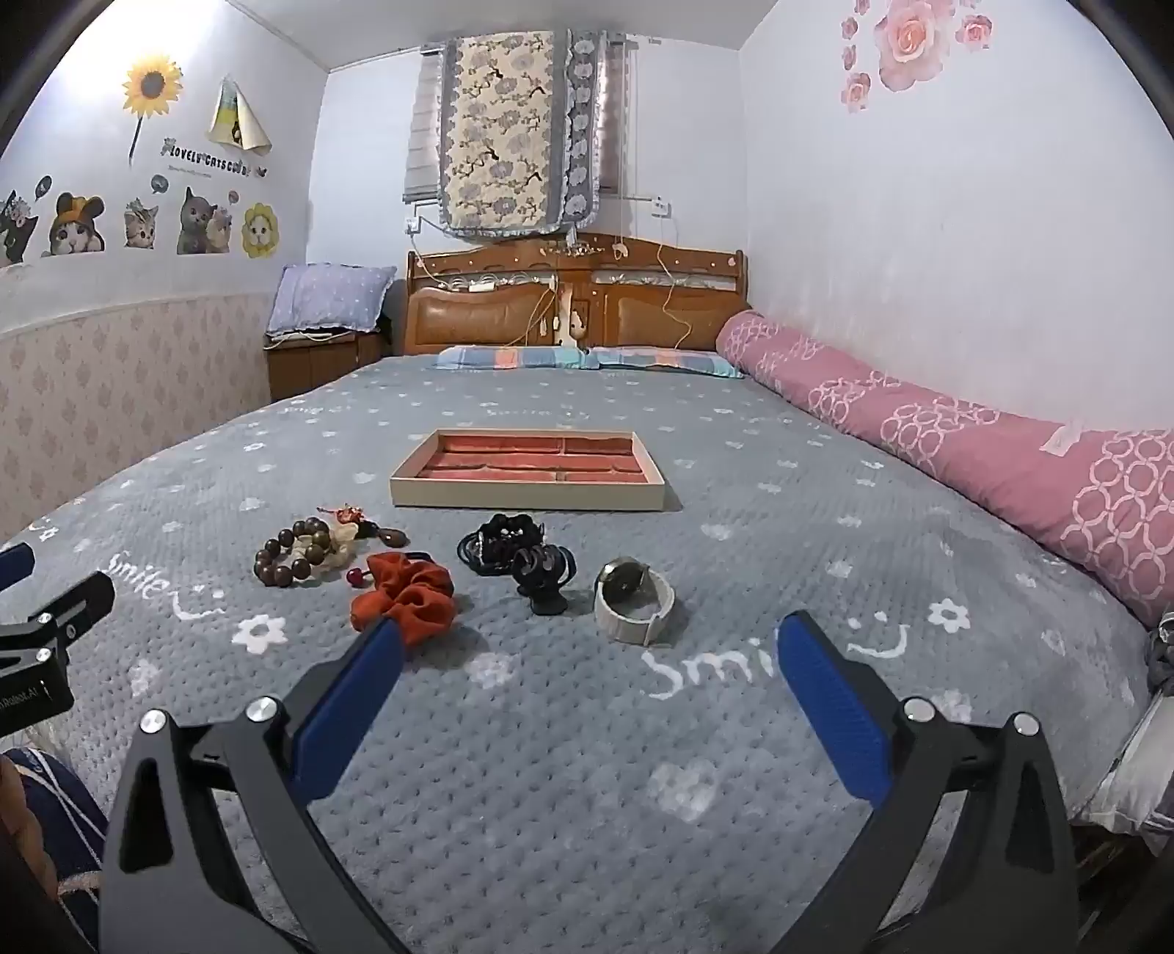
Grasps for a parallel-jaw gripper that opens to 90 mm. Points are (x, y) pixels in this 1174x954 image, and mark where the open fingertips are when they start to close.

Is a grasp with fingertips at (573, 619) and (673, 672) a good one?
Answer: No

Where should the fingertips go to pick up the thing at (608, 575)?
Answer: [[580, 597], [686, 607]]

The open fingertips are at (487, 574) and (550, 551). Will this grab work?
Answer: No

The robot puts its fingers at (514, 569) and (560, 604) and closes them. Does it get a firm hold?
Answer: Yes

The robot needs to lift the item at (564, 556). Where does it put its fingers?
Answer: [[501, 581], [587, 580]]

